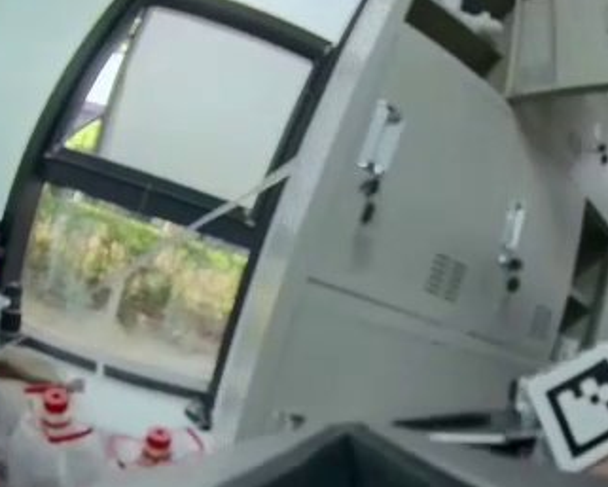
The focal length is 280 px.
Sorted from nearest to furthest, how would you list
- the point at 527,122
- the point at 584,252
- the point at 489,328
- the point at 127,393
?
the point at 489,328, the point at 527,122, the point at 584,252, the point at 127,393

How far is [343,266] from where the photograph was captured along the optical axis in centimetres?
36.5

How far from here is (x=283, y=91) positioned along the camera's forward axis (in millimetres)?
1158

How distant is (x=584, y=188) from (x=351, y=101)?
2.054 feet

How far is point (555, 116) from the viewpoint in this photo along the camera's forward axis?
0.490m

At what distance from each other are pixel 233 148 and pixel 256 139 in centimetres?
9.7

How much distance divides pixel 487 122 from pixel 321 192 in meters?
0.345

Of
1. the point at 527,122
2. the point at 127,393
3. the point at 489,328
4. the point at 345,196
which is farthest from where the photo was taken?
the point at 127,393

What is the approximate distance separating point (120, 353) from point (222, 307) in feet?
1.450

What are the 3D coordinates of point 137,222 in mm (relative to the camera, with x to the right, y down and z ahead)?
(-605, -87, 990)

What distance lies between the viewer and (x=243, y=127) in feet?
3.673

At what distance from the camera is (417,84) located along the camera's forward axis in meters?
0.403

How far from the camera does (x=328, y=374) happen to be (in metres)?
0.353

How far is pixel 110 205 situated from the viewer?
0.977 meters

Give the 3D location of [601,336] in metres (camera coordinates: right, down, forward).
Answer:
(0.833, 0.236, 0.521)

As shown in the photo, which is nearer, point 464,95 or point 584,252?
point 464,95

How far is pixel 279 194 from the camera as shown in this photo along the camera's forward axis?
1.066 metres

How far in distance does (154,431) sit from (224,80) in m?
1.233

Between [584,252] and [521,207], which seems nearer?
[521,207]

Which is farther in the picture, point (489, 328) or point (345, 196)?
point (489, 328)

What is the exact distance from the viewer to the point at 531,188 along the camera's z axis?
453 millimetres

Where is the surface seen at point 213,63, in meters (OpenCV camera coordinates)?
(-0.389, -0.756, 1.113)

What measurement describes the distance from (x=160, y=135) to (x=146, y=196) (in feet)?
0.870
